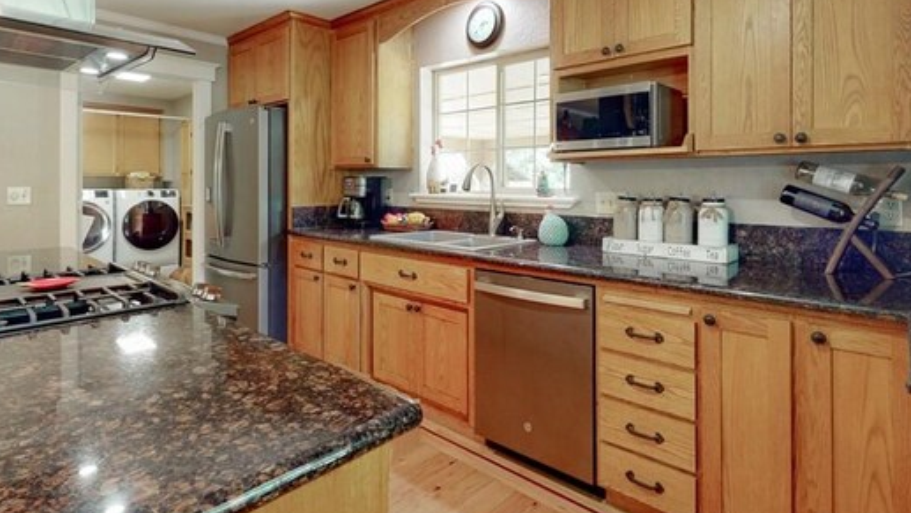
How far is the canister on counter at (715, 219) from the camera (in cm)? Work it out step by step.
Endpoints: (713, 197), (713, 247)
True size ≈ 18.7 cm
Apparent size = 247 − 197 = 50 px
Focal length ≈ 520 px
Depth = focal length × true size / apparent size = 520 × 18.7 / 50 = 194.5 cm
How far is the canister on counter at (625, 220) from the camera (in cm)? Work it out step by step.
Endpoints: (625, 195), (623, 239)
True size ≈ 19.0 cm
Apparent size = √((625 − 623)² + (239 − 195)²) = 44 px
Depth = focal length × true size / apparent size = 520 × 19.0 / 44 = 224.5 cm
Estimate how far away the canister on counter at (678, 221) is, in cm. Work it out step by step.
Endpoints: (678, 196), (678, 244)
True size ≈ 18.7 cm
Apparent size = 244 − 196 = 48 px
Depth = focal length × true size / apparent size = 520 × 18.7 / 48 = 202.6 cm
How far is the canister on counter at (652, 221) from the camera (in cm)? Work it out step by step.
Endpoints: (651, 198), (650, 243)
True size ≈ 18.3 cm
Apparent size = √((651 − 650)² + (243 − 198)²) = 45 px
Depth = focal length × true size / apparent size = 520 × 18.3 / 45 = 211.5 cm
